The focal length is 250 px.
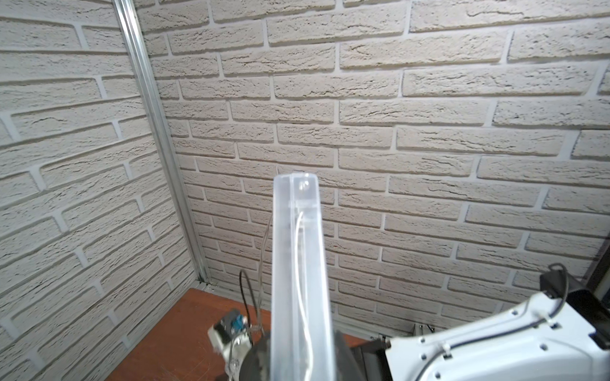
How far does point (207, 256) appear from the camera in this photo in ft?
2.869

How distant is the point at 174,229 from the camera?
0.793 m

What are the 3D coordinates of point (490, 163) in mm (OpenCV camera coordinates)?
(341, -46, 454)

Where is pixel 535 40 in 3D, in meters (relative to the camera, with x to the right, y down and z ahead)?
(0.344, -0.210, 0.374)

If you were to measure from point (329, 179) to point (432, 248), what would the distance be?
27.9cm

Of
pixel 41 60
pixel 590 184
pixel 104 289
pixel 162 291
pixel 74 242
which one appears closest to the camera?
pixel 590 184

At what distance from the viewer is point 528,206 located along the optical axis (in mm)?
461

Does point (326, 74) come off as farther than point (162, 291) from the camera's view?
No

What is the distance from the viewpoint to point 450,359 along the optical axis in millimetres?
252

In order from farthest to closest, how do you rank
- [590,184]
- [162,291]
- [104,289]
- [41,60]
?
[162,291] → [104,289] → [41,60] → [590,184]

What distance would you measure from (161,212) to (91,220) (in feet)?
0.586

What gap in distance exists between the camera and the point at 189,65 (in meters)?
0.606

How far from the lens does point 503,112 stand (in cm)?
41.9

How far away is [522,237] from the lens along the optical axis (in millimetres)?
484

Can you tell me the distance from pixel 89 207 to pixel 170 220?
0.736 ft

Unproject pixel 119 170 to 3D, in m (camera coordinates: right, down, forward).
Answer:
(-0.466, -0.048, 0.623)

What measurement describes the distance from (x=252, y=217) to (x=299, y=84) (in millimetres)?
376

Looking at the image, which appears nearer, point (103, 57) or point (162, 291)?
point (103, 57)

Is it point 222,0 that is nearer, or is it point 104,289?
point 222,0

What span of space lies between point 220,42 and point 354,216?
0.477m

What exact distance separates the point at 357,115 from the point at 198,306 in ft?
2.369

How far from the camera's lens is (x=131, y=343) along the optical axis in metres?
0.681

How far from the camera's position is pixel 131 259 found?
0.670m
